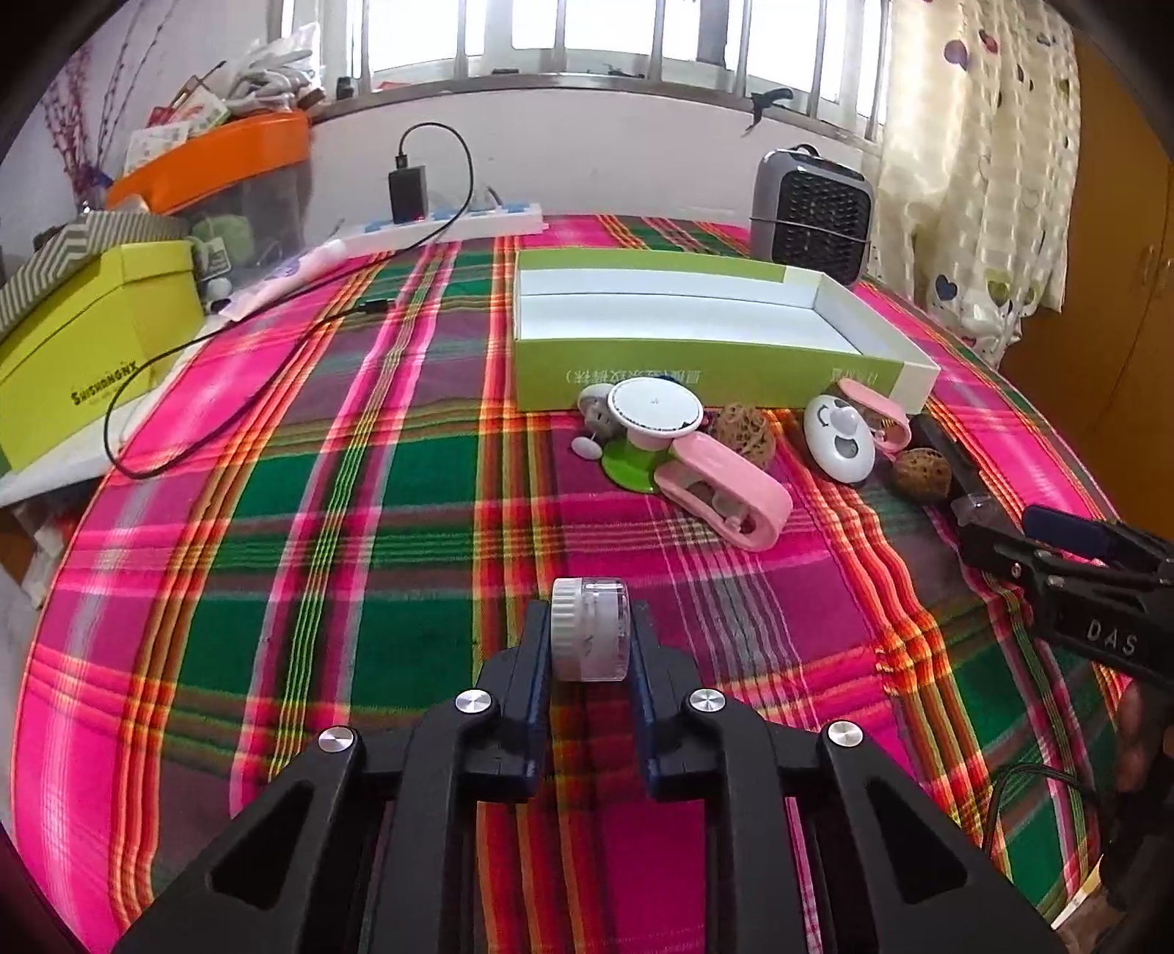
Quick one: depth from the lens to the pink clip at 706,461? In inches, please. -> 6
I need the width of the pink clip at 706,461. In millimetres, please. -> 25
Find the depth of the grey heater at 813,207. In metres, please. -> 0.29
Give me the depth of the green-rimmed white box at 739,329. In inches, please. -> 11
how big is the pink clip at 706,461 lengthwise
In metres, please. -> 0.04
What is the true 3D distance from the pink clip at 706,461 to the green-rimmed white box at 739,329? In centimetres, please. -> 17
